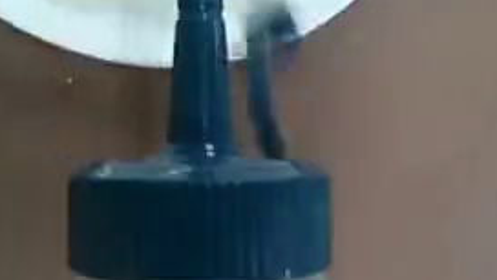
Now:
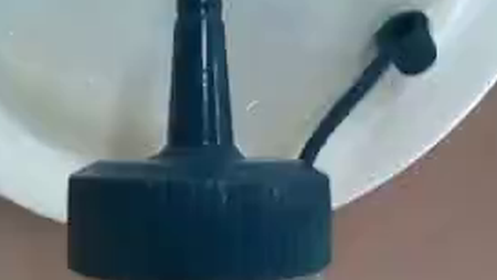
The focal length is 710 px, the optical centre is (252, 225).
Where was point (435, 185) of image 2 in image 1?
[393, 65]
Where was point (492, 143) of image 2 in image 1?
[439, 20]
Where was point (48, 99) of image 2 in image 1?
out of view
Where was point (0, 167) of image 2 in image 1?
out of view
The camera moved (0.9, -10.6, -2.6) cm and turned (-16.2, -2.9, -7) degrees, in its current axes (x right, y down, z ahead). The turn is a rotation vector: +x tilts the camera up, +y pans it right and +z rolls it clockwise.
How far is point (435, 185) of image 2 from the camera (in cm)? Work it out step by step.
Same point in image 1: (393, 65)
Lens distortion: small
Corrected for the turn = (393, 65) rotated by (16.2, 2.9, 7) degrees = (483, -146)
Parallax in y = -146 - 185 = -331 px
Pixels from centre = -146 - 225 = -371 px
Depth = (focal length * move down - pixels from centre * move ahead) / parallax = (710 * (-10.6) - (-371) * (-2.6)) / (-331) = (-7526 - 964.6) / (-331) = -8490.6 / (-331) = 25.7 cm
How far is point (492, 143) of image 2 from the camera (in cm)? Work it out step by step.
Same point in image 1: (439, 20)
Lens distortion: small
Corrected for the turn = (439, 20) rotated by (16.2, 2.9, 7) degrees = (547, -197)
Parallax in y = -197 - 143 = -340 px
Pixels from centre = -197 - 225 = -422 px
Depth = (focal length * move down - pixels from centre * move ahead) / parallax = (710 * (-10.6) - (-422) * (-2.6)) / (-340) = (-7526 - 1097.2) / (-340) = -8623.2 / (-340) = 25.4 cm
